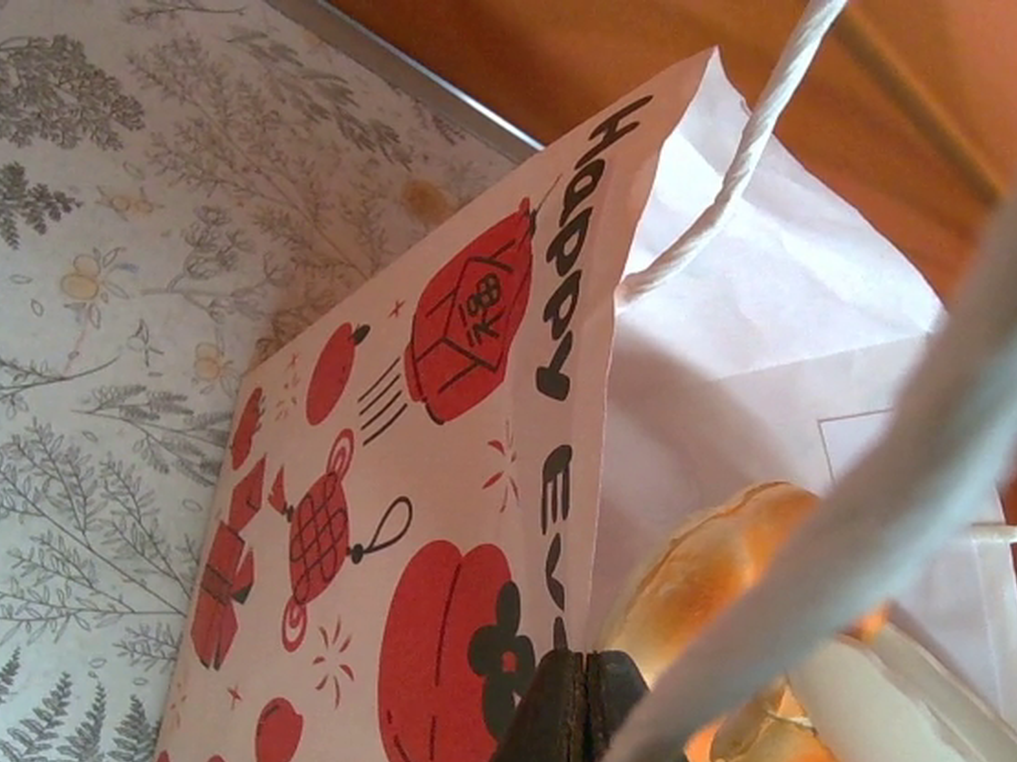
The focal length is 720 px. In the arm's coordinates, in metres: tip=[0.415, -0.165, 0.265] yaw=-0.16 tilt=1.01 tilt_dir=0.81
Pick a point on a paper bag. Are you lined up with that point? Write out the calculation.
Paper bag: at (400, 559)
Spot straight below the gripper: (147, 671)
Gap right in the image ≈ 0.011 m
Gap up in the image ≈ 0.026 m
Image right, in the arm's axes = (cos(yaw), sin(yaw)) = (cos(-0.16), sin(-0.16)) = (0.987, -0.159)
Image up, in the arm's axes = (-sin(yaw), cos(yaw)) = (0.159, 0.987)
Move = gap right × image right + gap up × image up = 0.011 × (0.987, -0.159) + 0.026 × (0.159, 0.987) = (0.015, 0.024) m
Goal = tip + move = (0.415, -0.165) + (0.015, 0.024) = (0.430, -0.141) m
Length of the move = √(0.015² + 0.024²) = 0.028 m
Lined up (within 0.02 m)? 0.028 ≥ 0.02, so no
